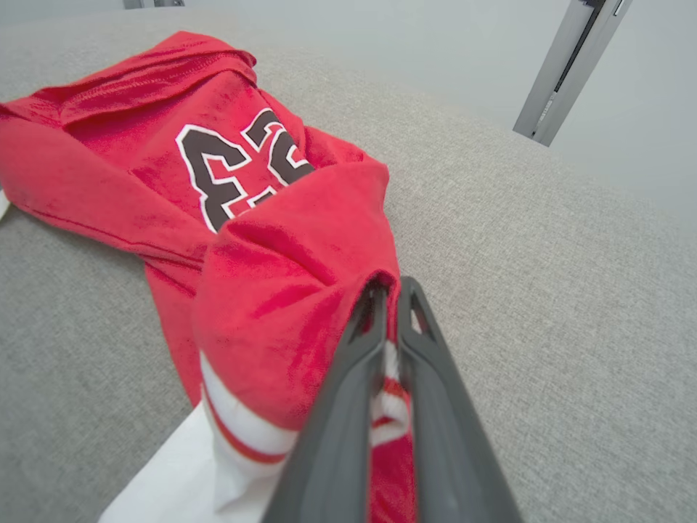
* **the surface at column 515, row 395 depth (from camera):** 158mm
* **depth separation the surface at column 616, row 255 to the surface at column 560, row 181:** 64mm
* **the surface at column 663, row 187/the surface at column 122, row 340 farther from lens:** the surface at column 663, row 187
* **the surface at column 25, row 400 → the surface at column 480, row 55 length:** 751mm
* **camera range gap the surface at column 480, row 55 over the surface at column 25, row 400:** 484mm
